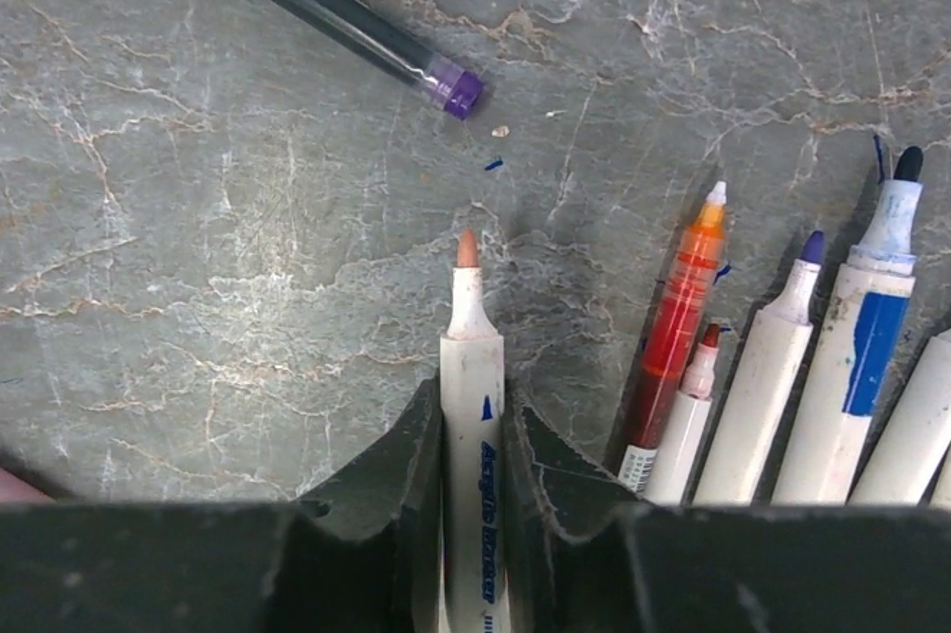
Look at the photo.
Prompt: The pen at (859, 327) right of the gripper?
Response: Yep.

